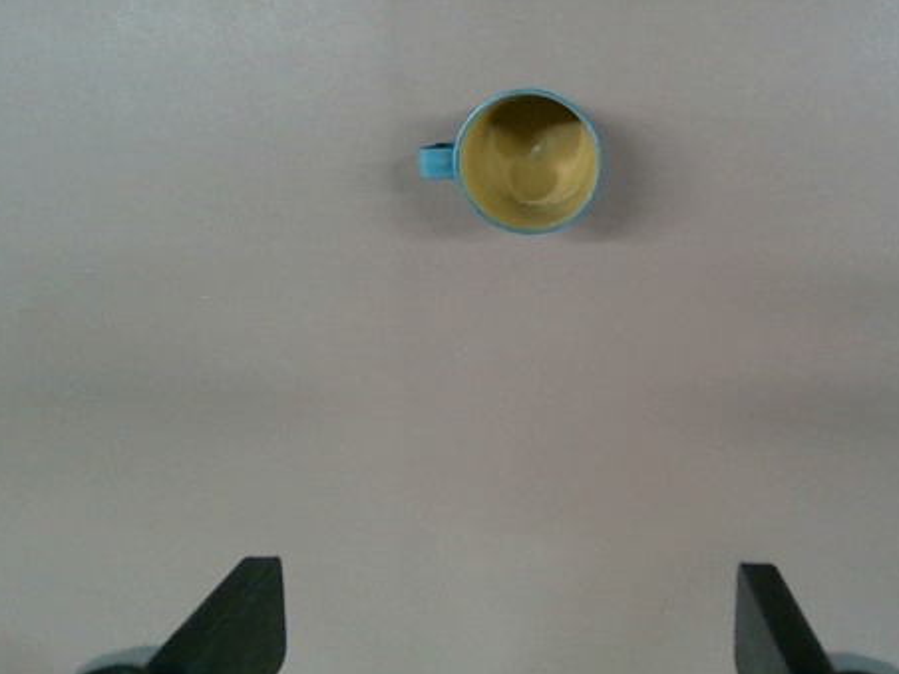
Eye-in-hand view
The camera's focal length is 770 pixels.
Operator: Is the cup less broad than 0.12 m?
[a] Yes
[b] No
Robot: a
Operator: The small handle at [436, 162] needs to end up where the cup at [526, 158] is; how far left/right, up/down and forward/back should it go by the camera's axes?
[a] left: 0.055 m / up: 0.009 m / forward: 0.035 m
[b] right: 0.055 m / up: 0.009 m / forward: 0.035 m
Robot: b
